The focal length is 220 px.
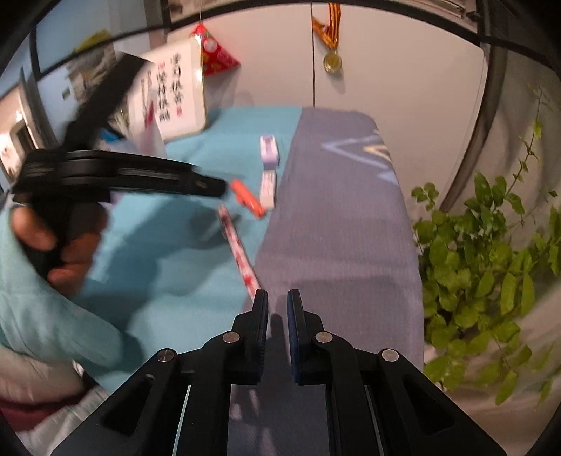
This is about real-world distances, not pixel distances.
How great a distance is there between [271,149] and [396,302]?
0.245m

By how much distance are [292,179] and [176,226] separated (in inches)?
5.87

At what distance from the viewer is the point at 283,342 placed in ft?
0.466

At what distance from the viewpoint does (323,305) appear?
15.8cm

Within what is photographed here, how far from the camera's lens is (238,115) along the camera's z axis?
1.408 feet

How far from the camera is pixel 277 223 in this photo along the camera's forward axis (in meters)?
0.215

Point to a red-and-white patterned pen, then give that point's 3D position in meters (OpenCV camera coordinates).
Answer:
(238,249), at (-0.037, 0.008, 0.194)

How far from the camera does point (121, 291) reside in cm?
17.3

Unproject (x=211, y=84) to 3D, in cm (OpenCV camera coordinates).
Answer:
(-23.1, -53.5, 57.3)

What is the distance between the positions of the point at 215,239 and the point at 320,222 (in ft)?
0.346

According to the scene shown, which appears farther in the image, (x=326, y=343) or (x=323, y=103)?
(x=323, y=103)

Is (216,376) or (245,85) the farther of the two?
(245,85)

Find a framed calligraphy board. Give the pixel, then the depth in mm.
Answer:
[178,91], 335 mm

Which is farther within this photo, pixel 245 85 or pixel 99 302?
pixel 245 85

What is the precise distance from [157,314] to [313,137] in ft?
1.090

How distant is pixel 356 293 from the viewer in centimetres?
16.1

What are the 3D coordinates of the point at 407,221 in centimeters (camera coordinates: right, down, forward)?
(14.1, -2.1, 20.6)

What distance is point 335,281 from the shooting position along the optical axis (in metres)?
0.170

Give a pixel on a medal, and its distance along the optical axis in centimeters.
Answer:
[332,61], 42.6 centimeters

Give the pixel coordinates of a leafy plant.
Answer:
(491, 263)

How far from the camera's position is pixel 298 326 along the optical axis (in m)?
0.085
